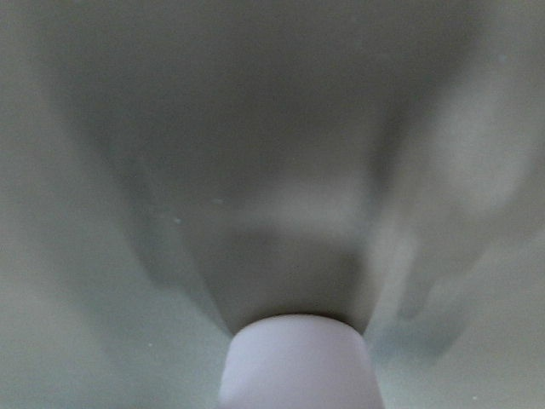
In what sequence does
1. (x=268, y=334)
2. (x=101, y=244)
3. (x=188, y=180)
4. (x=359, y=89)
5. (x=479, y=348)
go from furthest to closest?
(x=479, y=348) → (x=268, y=334) → (x=101, y=244) → (x=188, y=180) → (x=359, y=89)

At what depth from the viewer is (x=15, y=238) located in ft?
0.399

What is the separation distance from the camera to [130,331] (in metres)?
0.168

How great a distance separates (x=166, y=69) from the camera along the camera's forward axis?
0.260ft

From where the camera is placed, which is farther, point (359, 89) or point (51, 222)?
point (51, 222)

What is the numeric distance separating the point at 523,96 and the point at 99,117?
9.1 cm

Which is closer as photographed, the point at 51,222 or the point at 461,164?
the point at 461,164

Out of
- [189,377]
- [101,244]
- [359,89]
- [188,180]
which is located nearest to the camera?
[359,89]

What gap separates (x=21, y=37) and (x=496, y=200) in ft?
0.378

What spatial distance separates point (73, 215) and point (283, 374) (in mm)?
82

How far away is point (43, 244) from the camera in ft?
0.407

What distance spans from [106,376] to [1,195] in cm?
13.9

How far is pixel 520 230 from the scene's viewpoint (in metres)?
0.112

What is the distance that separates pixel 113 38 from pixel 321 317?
11.7 centimetres

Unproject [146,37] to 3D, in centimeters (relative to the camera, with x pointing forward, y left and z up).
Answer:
(7.5, 2.4, 3.1)

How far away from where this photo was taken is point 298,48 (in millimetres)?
75

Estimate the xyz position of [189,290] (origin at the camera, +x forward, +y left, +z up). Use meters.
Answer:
(0.142, 0.030, -0.032)

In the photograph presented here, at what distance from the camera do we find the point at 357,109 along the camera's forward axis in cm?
8.5

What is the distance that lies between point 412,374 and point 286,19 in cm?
18.4

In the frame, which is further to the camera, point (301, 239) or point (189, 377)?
point (189, 377)

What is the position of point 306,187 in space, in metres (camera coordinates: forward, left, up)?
(0.102, -0.009, 0.004)

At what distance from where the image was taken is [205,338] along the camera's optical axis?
0.171 m

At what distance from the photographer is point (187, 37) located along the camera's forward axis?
2.93 inches
